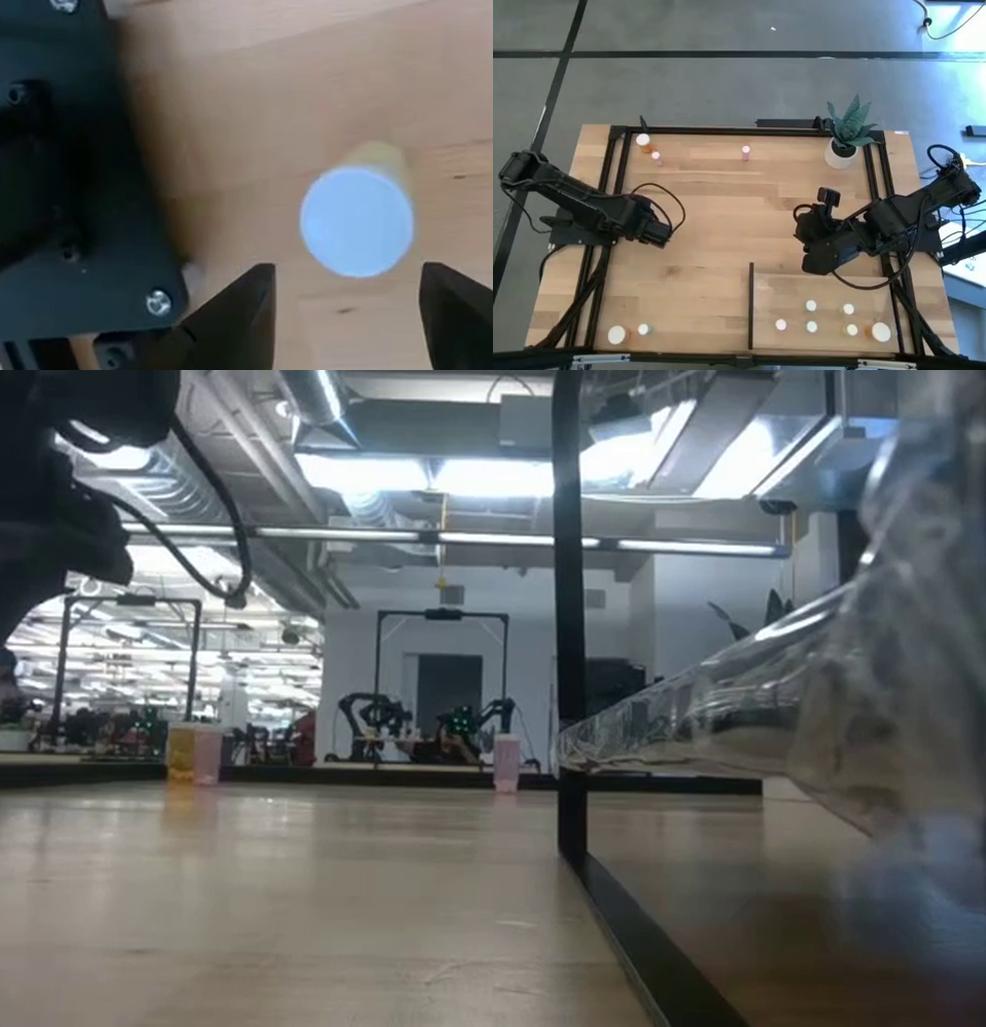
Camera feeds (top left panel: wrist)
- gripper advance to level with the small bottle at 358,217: 0.006 m
